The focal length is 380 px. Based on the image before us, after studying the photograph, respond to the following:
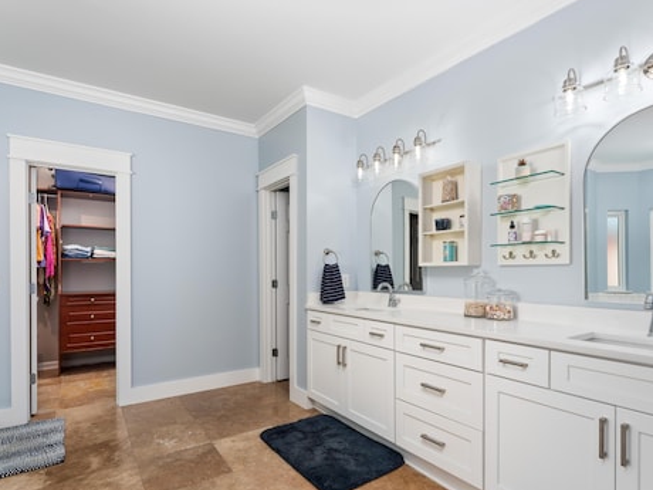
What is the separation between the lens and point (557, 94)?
213 centimetres

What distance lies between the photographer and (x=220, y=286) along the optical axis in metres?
3.94

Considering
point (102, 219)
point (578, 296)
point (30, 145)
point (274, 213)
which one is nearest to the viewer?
point (578, 296)

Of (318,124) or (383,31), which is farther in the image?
(318,124)

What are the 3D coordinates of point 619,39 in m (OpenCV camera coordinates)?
(1.44, -1.01, 1.89)

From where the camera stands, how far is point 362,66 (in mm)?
2976

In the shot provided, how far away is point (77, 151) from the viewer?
10.9ft

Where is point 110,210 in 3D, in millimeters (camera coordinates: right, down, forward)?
(-2700, -417, 4889)

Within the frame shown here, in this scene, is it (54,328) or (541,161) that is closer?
(541,161)

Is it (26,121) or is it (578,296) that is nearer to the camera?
(578,296)

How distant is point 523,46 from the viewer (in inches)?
90.9

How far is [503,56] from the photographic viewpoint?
241 centimetres

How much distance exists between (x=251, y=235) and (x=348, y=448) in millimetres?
2386

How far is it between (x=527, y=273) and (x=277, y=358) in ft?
9.04

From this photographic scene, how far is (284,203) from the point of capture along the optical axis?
164 inches

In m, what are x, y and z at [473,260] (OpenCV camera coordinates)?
(0.96, 0.11, 2.48)

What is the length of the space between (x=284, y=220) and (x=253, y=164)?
70cm

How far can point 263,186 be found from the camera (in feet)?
13.2

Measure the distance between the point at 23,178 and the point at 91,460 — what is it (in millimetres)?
2191

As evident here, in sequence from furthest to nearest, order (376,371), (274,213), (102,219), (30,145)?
(102,219)
(274,213)
(30,145)
(376,371)

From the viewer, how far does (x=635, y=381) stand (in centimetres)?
133

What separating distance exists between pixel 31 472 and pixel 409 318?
244cm

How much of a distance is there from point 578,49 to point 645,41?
31 cm
